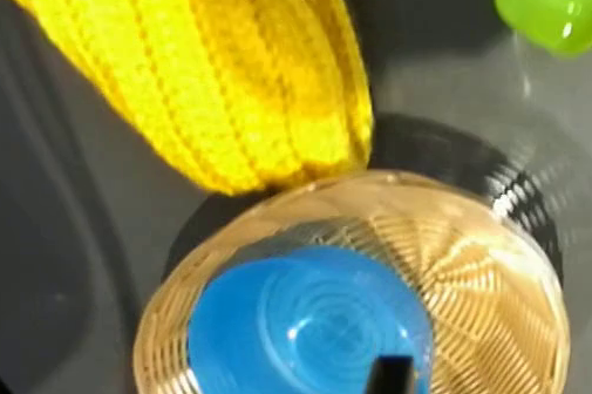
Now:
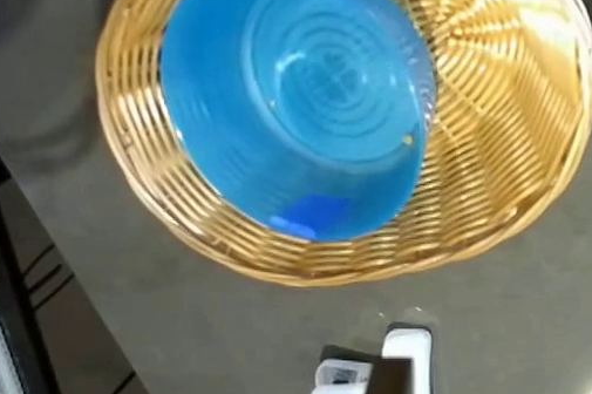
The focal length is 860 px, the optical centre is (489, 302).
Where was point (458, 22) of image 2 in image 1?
[440, 269]
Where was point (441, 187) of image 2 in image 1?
out of view
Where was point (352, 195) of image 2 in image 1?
out of view
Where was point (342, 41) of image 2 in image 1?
[343, 302]
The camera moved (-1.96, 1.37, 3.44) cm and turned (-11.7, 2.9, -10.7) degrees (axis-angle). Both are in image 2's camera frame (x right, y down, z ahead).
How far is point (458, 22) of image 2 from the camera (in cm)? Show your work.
Same point in image 1: (440, 269)
Lens distortion: small
Corrected for the turn = (440, 269) rotated by (11.7, -2.9, 10.7) degrees = (418, 77)
Shift in y = 77 - 22 = 55 px
Pixels from centre = 77 - 302 = -225 px
Depth = (focal length * move down - pixels from centre * move ahead) / shift = (860 * 1.37 - (-225) * 3.44) / 55 = (1178.2 - (-774)) / 55 = 1952.2 / 55 = 35.5 cm
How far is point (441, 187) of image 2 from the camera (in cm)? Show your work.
Same point in image 1: out of view, so can't triangulate
Depth ~ 38.7 cm
